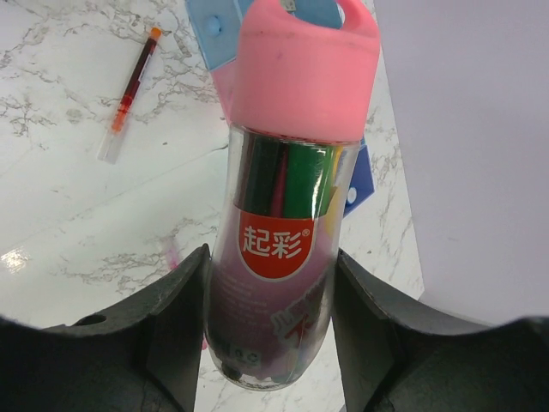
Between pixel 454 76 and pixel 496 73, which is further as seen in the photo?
pixel 454 76

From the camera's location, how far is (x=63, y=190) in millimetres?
292

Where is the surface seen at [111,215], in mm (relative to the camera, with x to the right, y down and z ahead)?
(-155, 9, 319)

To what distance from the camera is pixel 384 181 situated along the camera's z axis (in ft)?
2.125

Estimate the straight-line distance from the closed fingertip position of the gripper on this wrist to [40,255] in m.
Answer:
0.239

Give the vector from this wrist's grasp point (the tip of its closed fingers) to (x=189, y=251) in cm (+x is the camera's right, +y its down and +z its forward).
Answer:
(-9.2, 3.0, 22.8)

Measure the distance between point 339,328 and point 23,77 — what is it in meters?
0.307

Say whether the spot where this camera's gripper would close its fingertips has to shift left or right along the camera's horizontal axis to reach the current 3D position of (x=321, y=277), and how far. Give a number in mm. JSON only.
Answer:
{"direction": "right", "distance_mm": 18}

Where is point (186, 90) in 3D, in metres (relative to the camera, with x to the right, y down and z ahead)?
(-0.093, -0.125, 0.361)

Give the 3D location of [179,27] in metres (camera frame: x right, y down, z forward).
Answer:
(-0.099, -0.190, 0.351)

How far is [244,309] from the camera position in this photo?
10.8 centimetres

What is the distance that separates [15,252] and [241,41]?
0.283 m

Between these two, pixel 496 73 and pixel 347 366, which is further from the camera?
pixel 496 73

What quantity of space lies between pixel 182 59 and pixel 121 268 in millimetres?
225

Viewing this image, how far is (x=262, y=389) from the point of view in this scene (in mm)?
120

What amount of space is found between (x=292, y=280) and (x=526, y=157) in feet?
1.936

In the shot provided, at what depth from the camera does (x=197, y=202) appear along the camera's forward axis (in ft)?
1.247

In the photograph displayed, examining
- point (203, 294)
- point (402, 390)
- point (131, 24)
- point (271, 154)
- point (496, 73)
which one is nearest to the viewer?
point (402, 390)

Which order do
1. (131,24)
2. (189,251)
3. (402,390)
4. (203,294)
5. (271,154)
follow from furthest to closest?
(189,251)
(131,24)
(203,294)
(271,154)
(402,390)

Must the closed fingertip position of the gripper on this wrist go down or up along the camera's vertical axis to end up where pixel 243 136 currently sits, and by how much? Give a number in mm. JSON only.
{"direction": "up", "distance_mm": 41}

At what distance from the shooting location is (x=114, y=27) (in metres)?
0.309

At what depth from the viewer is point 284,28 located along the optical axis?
8.2cm

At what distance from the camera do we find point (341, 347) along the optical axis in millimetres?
115

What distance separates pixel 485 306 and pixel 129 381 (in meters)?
0.823

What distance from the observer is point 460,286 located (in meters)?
0.730

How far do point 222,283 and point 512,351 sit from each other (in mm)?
87

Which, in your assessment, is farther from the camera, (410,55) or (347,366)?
(410,55)
